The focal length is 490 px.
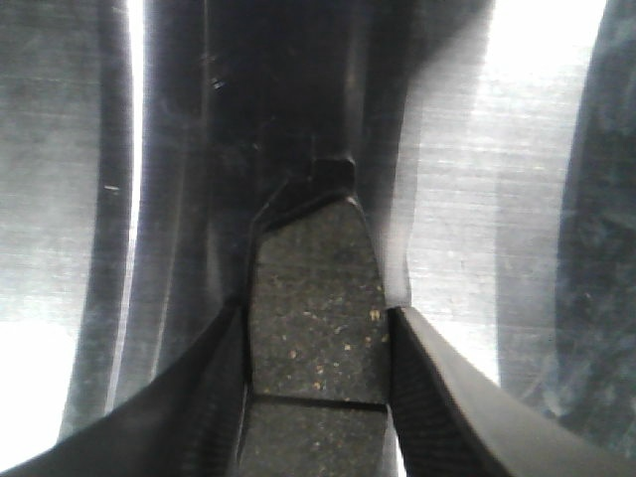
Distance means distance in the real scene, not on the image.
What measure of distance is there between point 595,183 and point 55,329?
0.475ft

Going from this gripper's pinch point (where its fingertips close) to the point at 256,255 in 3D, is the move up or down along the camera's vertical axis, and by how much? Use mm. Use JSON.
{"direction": "up", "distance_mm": 22}

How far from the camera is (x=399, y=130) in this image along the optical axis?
120mm

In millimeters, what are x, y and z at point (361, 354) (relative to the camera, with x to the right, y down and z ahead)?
(10, 30, 109)

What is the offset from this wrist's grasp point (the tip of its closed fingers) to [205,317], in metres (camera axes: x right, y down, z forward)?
(-0.028, -0.006, 0.005)

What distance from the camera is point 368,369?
0.110 meters

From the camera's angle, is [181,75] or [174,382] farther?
[181,75]

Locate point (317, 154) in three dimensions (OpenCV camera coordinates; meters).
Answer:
(0.000, -0.016, 0.119)

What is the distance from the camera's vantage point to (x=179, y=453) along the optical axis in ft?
0.209

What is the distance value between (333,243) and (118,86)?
6.2 cm

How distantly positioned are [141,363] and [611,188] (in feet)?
0.425

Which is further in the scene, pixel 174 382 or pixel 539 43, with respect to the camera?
pixel 539 43

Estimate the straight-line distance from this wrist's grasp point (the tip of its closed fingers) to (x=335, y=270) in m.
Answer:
0.022

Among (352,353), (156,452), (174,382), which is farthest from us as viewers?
(352,353)

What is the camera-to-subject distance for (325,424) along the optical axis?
0.365 ft

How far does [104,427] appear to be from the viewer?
69mm

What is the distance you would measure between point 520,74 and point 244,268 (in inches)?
3.21

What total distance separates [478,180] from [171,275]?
81 millimetres

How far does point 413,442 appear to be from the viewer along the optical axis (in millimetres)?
99

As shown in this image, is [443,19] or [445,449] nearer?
[445,449]

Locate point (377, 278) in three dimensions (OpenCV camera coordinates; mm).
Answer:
(14, 13, 111)

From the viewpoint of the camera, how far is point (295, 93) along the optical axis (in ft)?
0.382

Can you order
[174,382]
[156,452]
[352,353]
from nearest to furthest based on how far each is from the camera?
[156,452]
[174,382]
[352,353]

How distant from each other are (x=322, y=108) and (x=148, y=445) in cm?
8.1

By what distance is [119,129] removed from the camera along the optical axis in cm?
11.8

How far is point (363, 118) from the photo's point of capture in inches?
4.67

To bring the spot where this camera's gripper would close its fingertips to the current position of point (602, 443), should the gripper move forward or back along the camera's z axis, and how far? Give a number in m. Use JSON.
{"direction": "forward", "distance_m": 0.021}
